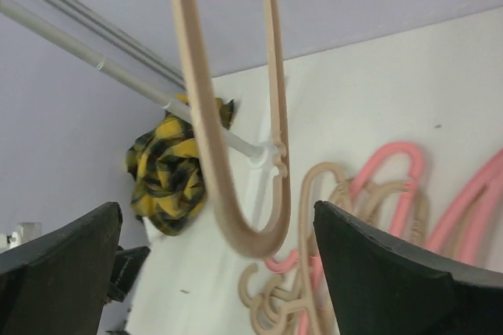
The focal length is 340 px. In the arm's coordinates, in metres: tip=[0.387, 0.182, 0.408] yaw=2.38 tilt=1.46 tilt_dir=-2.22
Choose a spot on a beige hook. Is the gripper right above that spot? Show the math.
Beige hook: pixel (254, 244)
Spot straight below the gripper: (451, 304)
Offset right in the image ~ -0.016 m
Offset up in the image ~ -0.002 m
Image right, in the arm's axes = (cos(yaw), sin(yaw)) = (cos(2.38), sin(2.38)) = (-0.724, 0.690)
Image up, in the arm's axes = (-sin(yaw), cos(yaw)) = (-0.690, -0.724)
Move = offset right * image right + offset up * image up = -0.016 * (-0.724, 0.690) + (-0.002) * (-0.690, -0.724) = (0.013, -0.010) m
New position = tip + move = (0.387, 0.182) + (0.013, -0.010) = (0.400, 0.172) m
Length of the move = sqrt(0.013**2 + (-0.010)**2) = 0.016 m
Lined up (within 0.02 m)? 0.016 < 0.02, so yes
